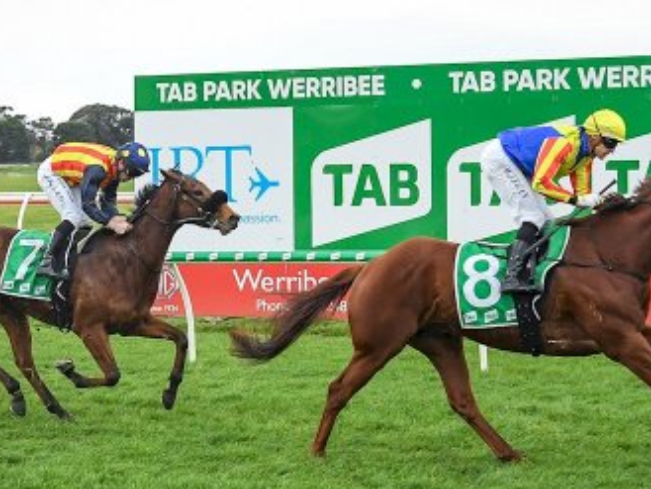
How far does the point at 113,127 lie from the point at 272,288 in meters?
13.4

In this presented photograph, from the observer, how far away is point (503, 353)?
10386 mm

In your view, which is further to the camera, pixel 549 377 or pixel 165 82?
pixel 165 82

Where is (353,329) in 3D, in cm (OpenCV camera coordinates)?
(13, 39, 689)

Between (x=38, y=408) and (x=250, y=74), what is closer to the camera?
(x=38, y=408)

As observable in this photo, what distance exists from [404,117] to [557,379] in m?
3.19

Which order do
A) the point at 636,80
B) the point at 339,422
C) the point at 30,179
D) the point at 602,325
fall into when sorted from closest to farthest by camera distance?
the point at 602,325 → the point at 339,422 → the point at 636,80 → the point at 30,179

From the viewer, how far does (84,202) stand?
27.1 ft

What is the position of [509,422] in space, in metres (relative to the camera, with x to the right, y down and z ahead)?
(0.95, 0.92, 7.69)

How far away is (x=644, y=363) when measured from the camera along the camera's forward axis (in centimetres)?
649

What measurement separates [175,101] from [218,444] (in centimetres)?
566

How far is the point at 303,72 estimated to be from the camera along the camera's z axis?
12012mm

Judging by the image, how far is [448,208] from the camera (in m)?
11.5

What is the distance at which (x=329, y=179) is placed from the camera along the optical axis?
1188 centimetres

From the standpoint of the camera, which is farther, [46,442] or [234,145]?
[234,145]

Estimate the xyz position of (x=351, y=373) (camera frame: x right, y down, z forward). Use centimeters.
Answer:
(12, 59, 685)

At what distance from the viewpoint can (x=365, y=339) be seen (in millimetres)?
6820

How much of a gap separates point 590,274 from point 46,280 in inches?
127

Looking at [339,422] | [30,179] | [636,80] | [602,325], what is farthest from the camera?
[30,179]

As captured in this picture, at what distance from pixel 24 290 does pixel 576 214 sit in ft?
10.2

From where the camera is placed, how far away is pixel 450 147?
11.5 m

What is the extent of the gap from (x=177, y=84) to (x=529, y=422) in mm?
5779

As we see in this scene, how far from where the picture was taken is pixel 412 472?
649cm
